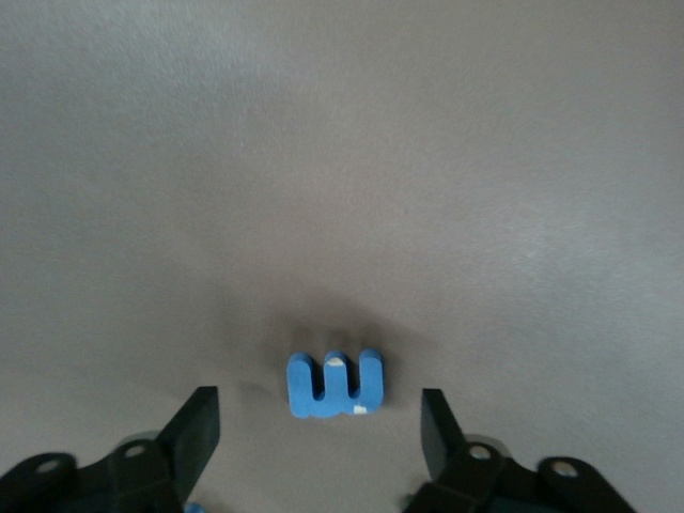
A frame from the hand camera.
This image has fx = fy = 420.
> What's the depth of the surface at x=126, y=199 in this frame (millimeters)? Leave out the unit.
152
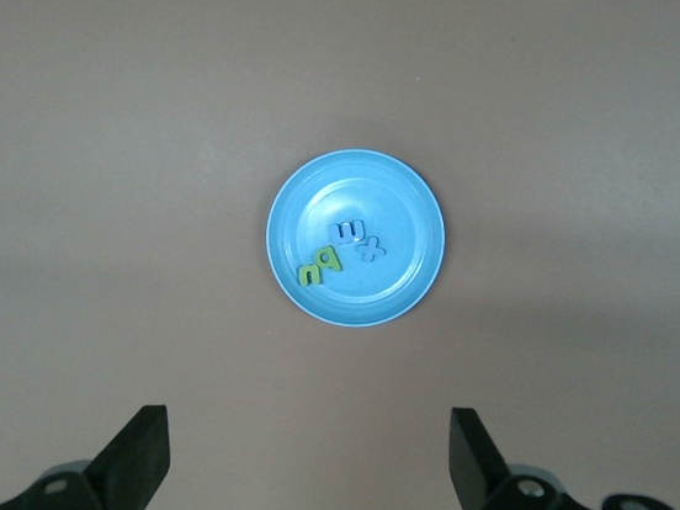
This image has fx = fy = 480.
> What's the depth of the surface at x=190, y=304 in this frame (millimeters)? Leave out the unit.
588
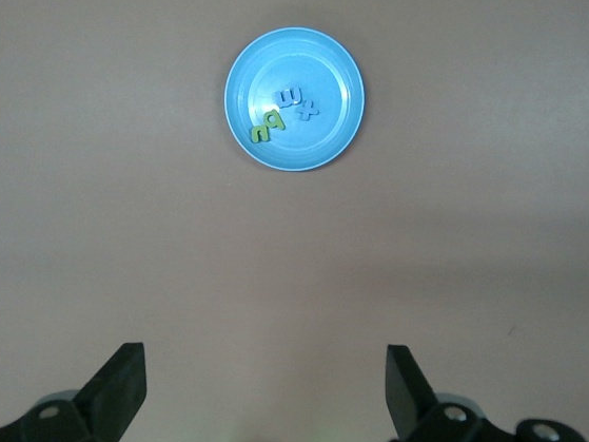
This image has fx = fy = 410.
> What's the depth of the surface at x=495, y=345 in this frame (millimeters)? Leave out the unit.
652
